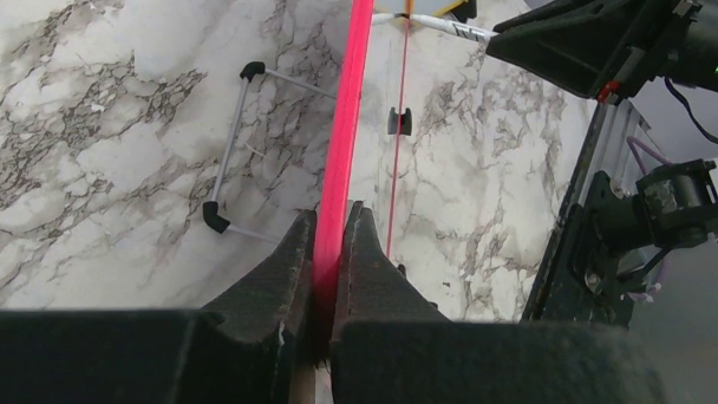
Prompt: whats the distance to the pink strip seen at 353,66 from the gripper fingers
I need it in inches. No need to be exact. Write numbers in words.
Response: Two inches

